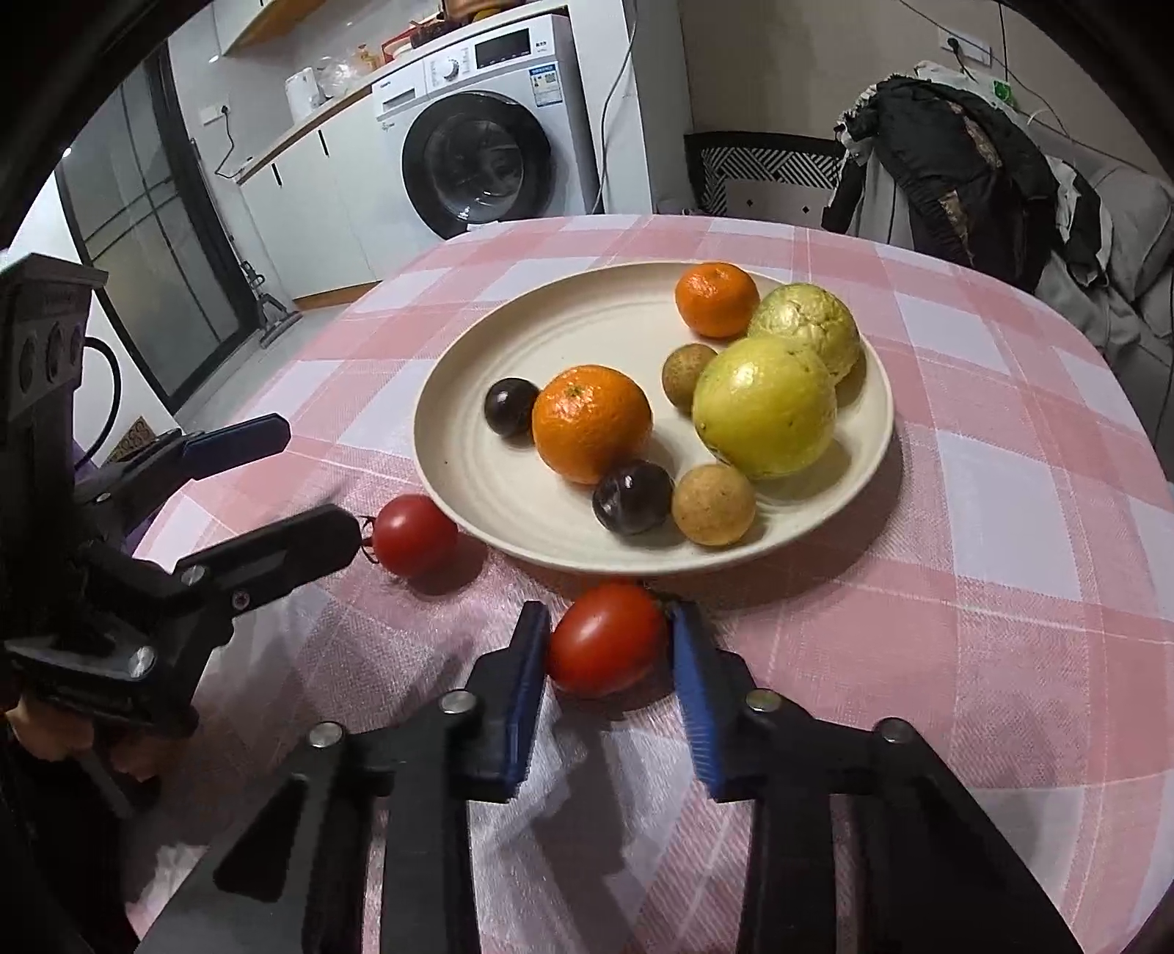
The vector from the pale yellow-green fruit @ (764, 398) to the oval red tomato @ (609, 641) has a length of 79 mm.
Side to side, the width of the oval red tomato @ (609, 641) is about 33 mm.
